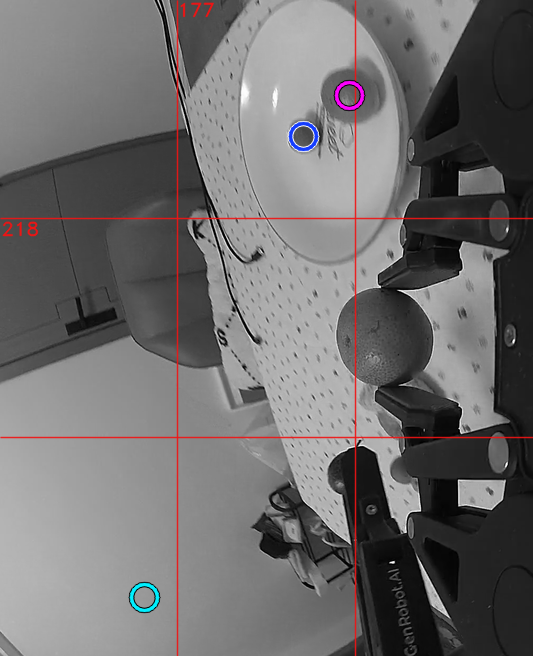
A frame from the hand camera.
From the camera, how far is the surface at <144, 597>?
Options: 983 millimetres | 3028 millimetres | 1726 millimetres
1726 millimetres
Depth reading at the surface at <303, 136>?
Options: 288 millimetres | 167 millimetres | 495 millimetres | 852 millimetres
288 millimetres
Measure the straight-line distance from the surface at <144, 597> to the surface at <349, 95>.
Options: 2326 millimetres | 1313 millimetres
2326 millimetres
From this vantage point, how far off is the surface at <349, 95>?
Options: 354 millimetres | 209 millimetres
209 millimetres
